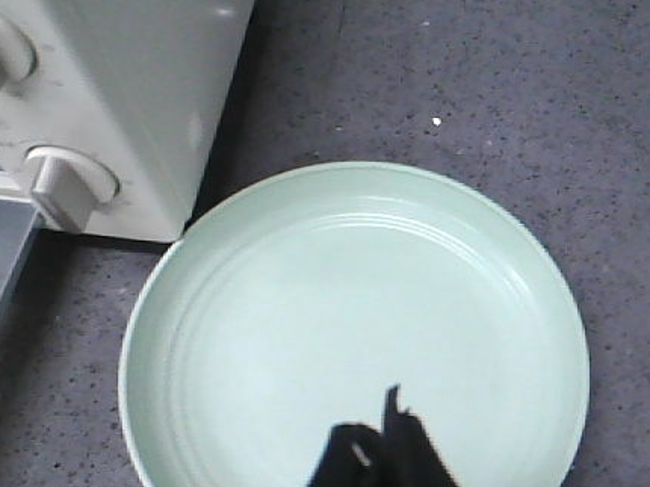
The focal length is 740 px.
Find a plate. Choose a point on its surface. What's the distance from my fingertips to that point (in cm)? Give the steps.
Where the fingertips would meet: at (383, 478), depth: about 11.7 cm
Plate: at (340, 283), depth: about 35.5 cm
Ahead = object depth - fingertip depth = 35.5 - 11.7 = 23.8 cm
Right of the fingertips: about -1.4 cm
Down from the fingertips: about -2.8 cm
Straight-line distance = sqrt(ahead^2 + right^2 + down^2) = sqrt(23.8^2 + (-1.4)^2 + (-2.8)^2) = 24.0 cm
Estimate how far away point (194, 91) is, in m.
0.33
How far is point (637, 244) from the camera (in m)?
0.36
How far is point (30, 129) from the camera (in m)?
0.27
